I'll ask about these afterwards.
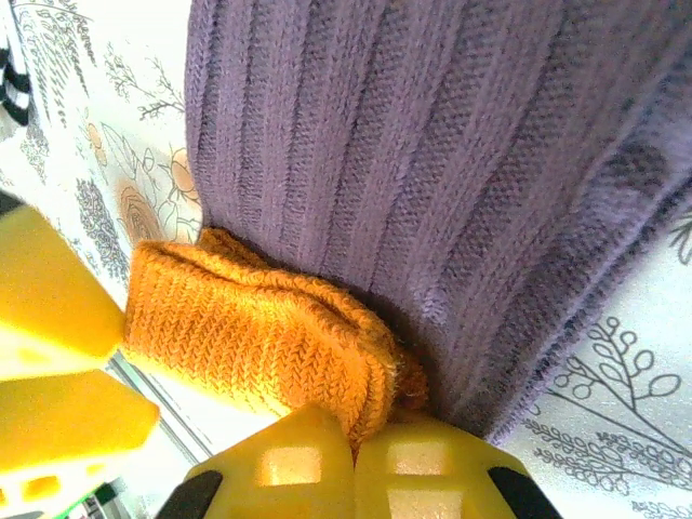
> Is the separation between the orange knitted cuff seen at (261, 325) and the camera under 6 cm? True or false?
false
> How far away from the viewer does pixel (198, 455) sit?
25.0 cm
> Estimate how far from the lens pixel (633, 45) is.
4.7 cm
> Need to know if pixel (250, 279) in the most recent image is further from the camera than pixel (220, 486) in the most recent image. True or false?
true
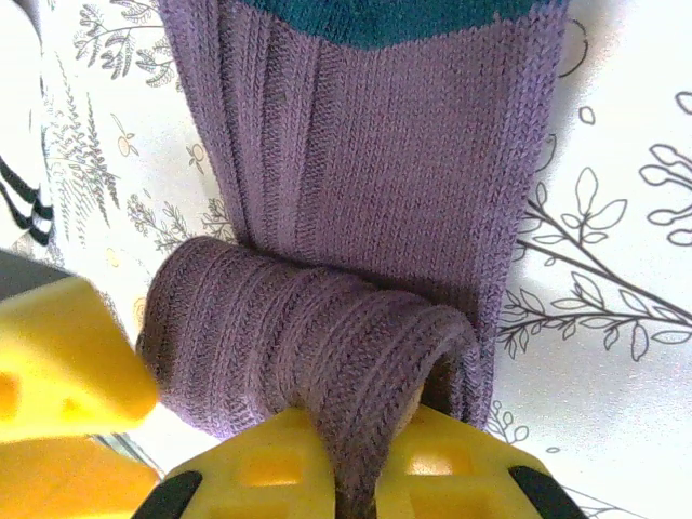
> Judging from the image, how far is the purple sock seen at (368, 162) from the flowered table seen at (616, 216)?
4.6 cm
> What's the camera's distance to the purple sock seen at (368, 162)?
8.6 cm
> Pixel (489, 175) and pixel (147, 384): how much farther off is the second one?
2.6 cm
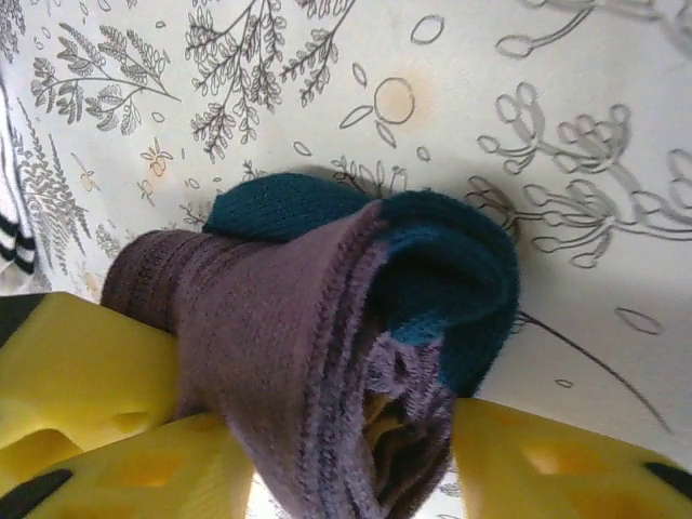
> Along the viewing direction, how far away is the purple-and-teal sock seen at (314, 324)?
6.7 cm
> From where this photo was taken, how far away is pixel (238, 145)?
11.5 cm
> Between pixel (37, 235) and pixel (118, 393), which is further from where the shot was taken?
pixel (37, 235)
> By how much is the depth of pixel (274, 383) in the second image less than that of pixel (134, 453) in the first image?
3.2 cm
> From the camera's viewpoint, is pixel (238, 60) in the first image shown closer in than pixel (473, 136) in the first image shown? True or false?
false
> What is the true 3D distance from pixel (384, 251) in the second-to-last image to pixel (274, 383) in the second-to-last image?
3.5 cm
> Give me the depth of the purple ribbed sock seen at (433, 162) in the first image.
6.6 cm
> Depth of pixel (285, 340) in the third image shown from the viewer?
7.1 cm
